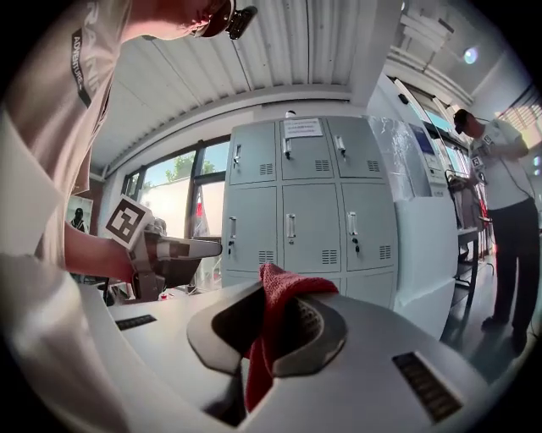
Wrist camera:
**How far away from the viewer does the spot at (273, 238) sit?
1) 59.5 centimetres
2) 34.6 centimetres**
1

**Which is the more distant of the lockers @ (301, 203) and the cloth @ (284, 291)?
1) the cloth
2) the lockers**
2

**Does the spot at (317, 159) fall at a range of less than 100 centimetres from the camera?
1) Yes
2) No**
1

**Say which is nearer to the lens: the spot at (339, 191) or the spot at (189, 173).
1) the spot at (189, 173)
2) the spot at (339, 191)**
2

**Work out how far the spot at (339, 191) is from the lockers @ (301, 203).
1) 20.0 centimetres
2) 9.3 centimetres
3) 13.6 centimetres**
1

**the camera and the spot at (280, 148) less than 200 centimetres apart?
1) No
2) Yes**
2

